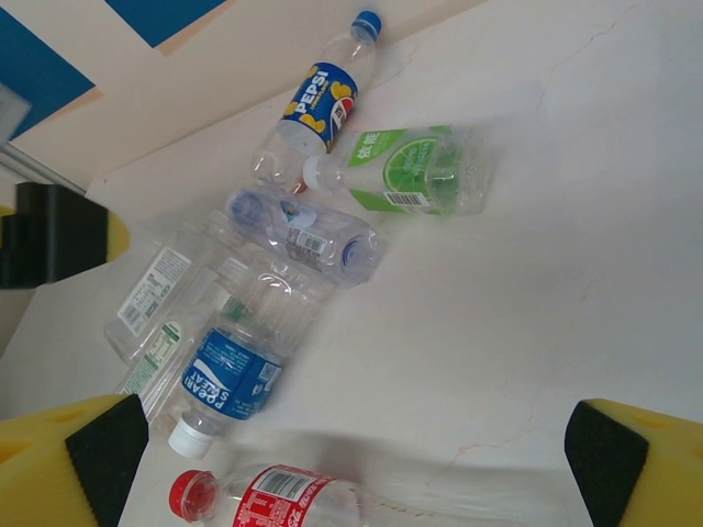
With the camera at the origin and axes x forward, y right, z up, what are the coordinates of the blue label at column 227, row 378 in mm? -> 302, -85, -80
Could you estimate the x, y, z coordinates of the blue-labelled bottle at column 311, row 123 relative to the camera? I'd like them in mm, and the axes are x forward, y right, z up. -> 417, -37, 135
